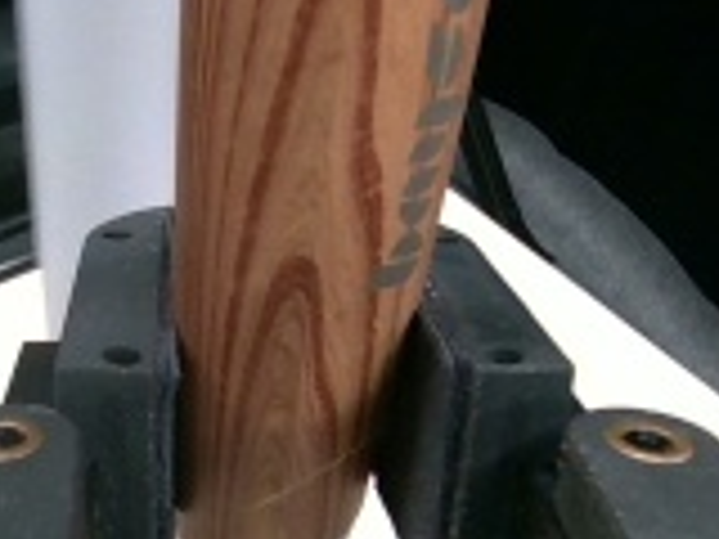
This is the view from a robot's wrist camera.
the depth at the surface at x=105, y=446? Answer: It's 0.079 metres away.
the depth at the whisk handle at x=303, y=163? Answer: It's 0.076 metres away.
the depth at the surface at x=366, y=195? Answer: It's 0.078 metres away.
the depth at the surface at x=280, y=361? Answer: It's 0.085 metres away.
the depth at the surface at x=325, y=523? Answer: It's 0.097 metres away.
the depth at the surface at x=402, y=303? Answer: It's 0.087 metres away.
